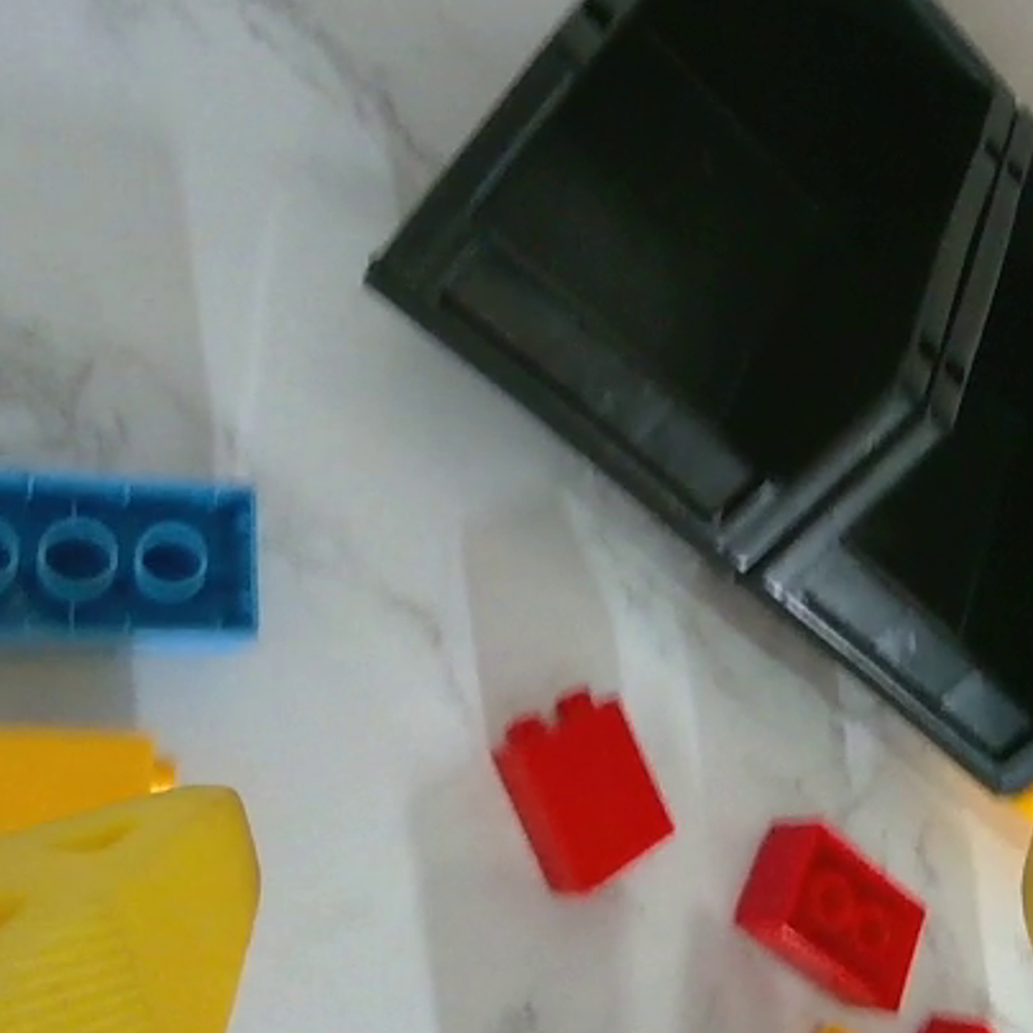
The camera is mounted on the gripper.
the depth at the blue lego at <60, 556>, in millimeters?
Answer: 185 mm
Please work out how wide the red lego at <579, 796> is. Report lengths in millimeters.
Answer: 34 mm
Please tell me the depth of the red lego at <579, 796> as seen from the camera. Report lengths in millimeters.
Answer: 237 mm
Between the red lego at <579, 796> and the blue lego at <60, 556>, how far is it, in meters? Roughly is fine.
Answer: 0.12 m
